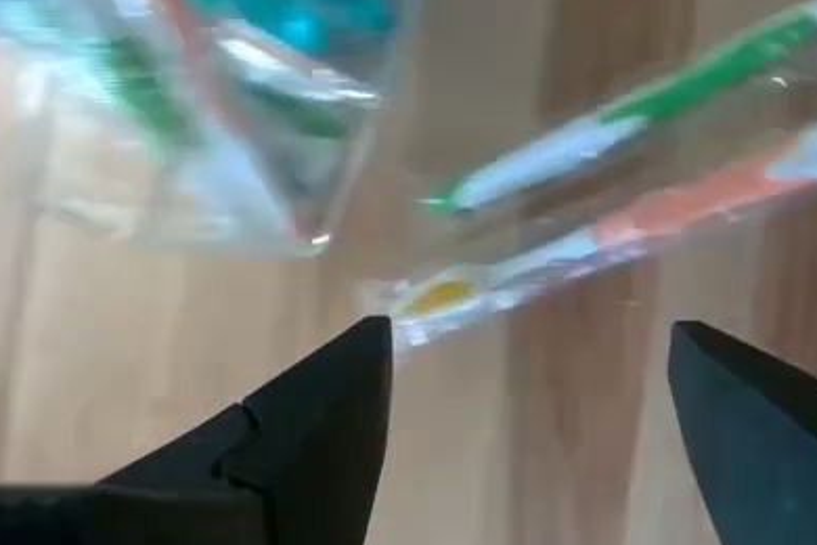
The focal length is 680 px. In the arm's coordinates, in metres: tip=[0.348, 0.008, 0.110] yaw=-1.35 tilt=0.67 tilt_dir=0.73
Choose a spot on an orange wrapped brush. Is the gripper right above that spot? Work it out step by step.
Orange wrapped brush: at (727, 189)
Going straight down, the gripper lands at: (623, 377)
Offset right in the image ≈ 0.033 m
Offset up in the image ≈ 0.050 m
Image right, in the arm's axes = (cos(yaw), sin(yaw)) = (cos(-1.35), sin(-1.35)) = (0.219, -0.976)
Image up, in the arm's axes = (-sin(yaw), cos(yaw)) = (0.976, 0.219)
Move = offset right · image right + offset up · image up = 0.033 · (0.219, -0.976) + 0.050 · (0.976, 0.219) = (0.056, -0.021) m
Target = tip + move = (0.348, 0.008) + (0.056, -0.021) = (0.404, -0.013) m
Length of the move = √(0.056² + (-0.021)²) = 0.060 m
Lined up (within 0.02 m)? 0.060 ≥ 0.02, so no
